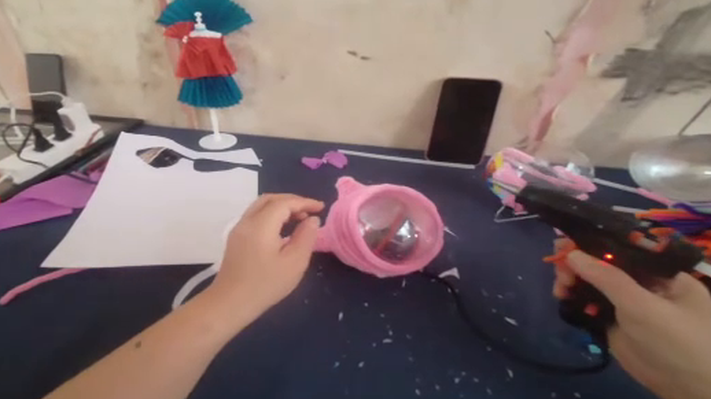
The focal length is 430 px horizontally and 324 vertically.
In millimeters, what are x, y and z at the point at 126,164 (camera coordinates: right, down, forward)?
(-325, -64, 561)

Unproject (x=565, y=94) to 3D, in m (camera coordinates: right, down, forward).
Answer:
(0.261, -0.180, 0.584)

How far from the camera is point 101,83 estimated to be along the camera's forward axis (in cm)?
67.3

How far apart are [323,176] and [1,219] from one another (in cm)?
41.6

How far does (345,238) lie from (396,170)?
25.2cm

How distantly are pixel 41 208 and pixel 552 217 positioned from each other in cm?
56.2

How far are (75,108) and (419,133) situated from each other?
544 mm

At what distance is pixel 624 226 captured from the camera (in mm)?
298

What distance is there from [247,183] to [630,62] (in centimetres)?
50.2

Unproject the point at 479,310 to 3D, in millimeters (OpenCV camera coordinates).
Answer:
(103, 126, 416)

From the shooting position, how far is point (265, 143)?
0.67m

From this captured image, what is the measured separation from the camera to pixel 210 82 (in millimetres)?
562

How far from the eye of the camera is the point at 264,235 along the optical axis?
31.5cm

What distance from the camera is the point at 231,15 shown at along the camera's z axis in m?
0.51

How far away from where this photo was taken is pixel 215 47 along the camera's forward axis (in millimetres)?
524

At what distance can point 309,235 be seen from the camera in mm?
341

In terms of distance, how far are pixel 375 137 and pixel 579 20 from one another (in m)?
0.31

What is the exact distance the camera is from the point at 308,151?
0.66 m
